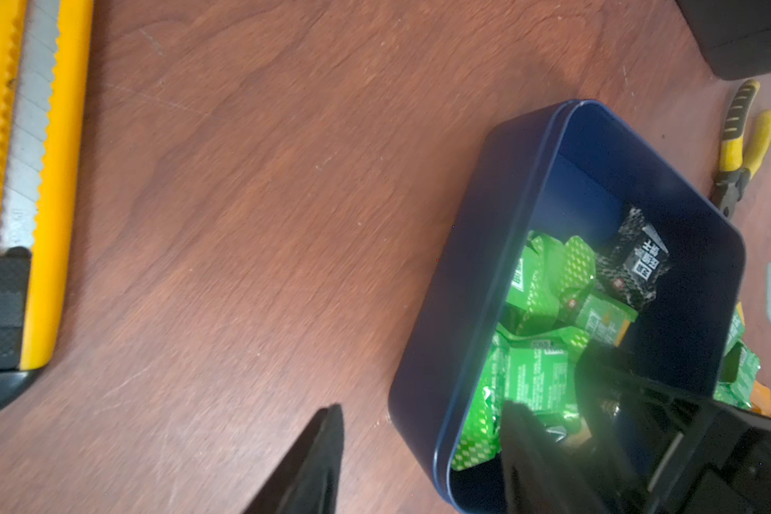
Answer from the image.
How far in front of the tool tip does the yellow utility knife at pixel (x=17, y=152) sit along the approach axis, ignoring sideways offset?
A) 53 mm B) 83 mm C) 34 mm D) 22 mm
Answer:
A
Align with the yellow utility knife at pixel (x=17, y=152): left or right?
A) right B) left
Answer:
B
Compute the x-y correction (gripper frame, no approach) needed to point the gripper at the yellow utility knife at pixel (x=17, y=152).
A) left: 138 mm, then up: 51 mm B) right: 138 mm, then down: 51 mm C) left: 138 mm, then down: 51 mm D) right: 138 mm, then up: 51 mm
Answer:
A
